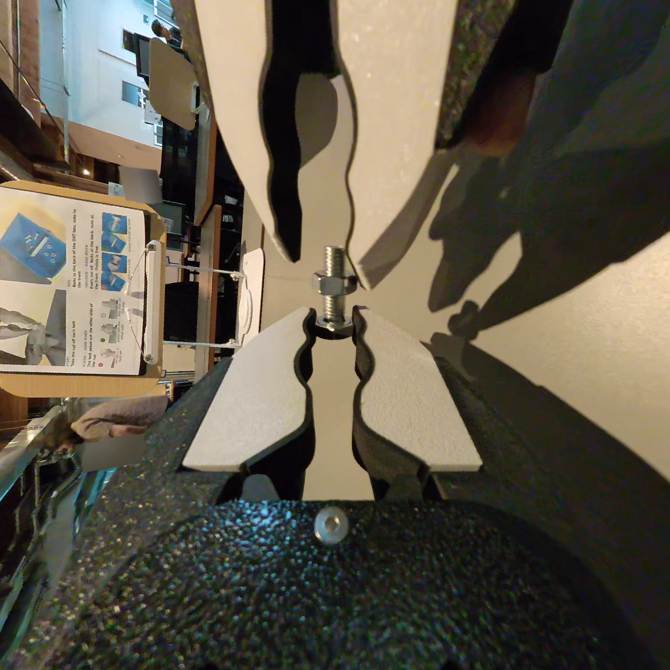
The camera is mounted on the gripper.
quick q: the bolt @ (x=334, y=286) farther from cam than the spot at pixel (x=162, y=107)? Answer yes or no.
no
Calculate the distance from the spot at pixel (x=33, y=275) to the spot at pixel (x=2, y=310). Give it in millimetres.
It comes to 70 mm.
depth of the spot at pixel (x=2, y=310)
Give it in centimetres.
Maybe 43.8 cm.
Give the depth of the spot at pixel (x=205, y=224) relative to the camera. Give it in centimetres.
It's 192.8 cm away.
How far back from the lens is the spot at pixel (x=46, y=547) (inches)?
Roughly 195.2 in from the viewpoint.
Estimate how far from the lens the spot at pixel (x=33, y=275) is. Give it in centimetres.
The camera is 44.2 cm from the spot at pixel (x=33, y=275).
